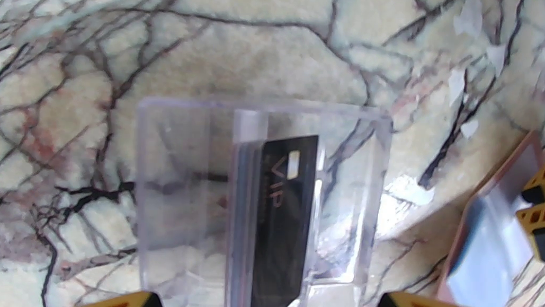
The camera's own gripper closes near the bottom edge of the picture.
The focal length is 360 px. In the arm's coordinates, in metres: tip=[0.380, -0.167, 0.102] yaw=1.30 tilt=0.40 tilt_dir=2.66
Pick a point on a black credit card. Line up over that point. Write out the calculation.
Black credit card: pixel (288, 160)
Where the gripper would land: (244, 253)
Offset right in the image ≈ 0.018 m
Offset up in the image ≈ 0.032 m
Image right, in the arm's axes = (cos(yaw), sin(yaw)) = (cos(1.30), sin(1.30)) = (0.267, 0.964)
Image up, in the arm's axes = (-sin(yaw), cos(yaw)) = (-0.964, 0.267)
Move = offset right × image right + offset up × image up = 0.018 × (0.267, 0.964) + 0.032 × (-0.964, 0.267) = (-0.026, 0.026) m
Goal = tip + move = (0.380, -0.167) + (-0.026, 0.026) = (0.354, -0.141) m
Distance to move = √((-0.026)² + 0.026²) = 0.037 m
Already lined up (within 0.02 m)? 0.037 ≥ 0.02, so no
